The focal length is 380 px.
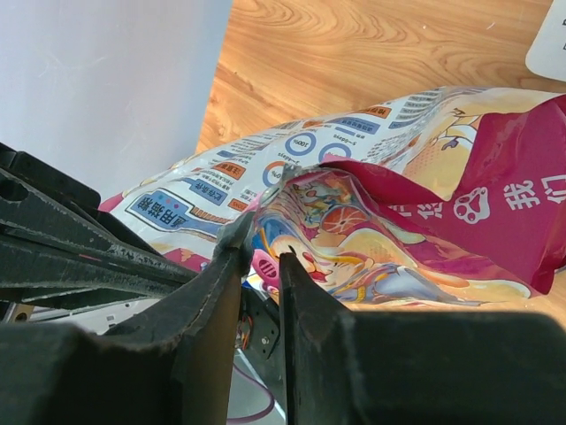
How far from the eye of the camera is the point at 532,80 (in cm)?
31.1

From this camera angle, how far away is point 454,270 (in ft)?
0.62

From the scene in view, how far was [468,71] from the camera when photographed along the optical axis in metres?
0.35

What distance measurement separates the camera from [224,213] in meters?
0.28

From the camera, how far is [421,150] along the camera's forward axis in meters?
0.17

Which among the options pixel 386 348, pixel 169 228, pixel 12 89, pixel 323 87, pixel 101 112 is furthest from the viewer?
pixel 101 112

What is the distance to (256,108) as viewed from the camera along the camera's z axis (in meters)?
0.58

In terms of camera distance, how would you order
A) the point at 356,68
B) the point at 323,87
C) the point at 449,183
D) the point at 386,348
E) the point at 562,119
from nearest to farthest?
the point at 386,348, the point at 449,183, the point at 562,119, the point at 356,68, the point at 323,87

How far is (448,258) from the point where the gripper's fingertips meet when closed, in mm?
101

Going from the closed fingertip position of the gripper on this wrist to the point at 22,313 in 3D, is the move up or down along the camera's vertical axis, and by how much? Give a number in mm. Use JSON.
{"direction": "down", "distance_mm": 30}

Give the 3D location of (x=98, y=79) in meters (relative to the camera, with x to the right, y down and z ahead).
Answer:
(-0.297, -0.215, 0.599)

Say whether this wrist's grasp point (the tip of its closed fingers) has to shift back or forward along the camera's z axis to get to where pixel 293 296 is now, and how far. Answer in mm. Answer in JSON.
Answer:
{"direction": "back", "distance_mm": 54}

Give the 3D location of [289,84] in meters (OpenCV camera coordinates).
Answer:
(0.009, -0.176, 0.523)

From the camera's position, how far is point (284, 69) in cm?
52.9

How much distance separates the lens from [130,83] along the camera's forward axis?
24.90 inches

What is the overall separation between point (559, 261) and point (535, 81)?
0.16 m

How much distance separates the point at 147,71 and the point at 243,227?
1.919 feet

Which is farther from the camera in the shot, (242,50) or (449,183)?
(242,50)

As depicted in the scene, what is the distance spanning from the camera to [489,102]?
0.609 ft

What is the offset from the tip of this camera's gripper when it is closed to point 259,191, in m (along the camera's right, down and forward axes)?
(-0.008, -0.033, 0.136)

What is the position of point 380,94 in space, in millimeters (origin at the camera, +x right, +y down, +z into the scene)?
(107, -130, 417)

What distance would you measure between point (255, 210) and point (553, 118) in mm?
175

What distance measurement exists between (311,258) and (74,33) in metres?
0.56

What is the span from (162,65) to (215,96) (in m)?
0.10

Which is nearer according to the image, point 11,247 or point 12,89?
point 11,247

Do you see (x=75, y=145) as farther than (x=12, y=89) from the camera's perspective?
Yes
